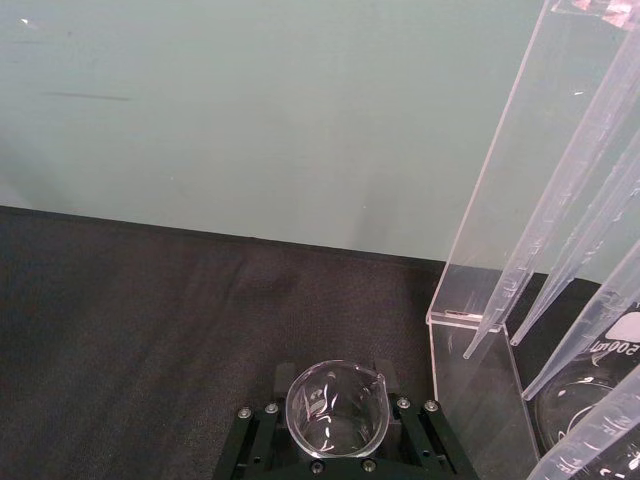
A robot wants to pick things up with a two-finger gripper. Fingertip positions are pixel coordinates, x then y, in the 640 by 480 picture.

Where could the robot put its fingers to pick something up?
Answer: [[424, 302], [538, 275]]

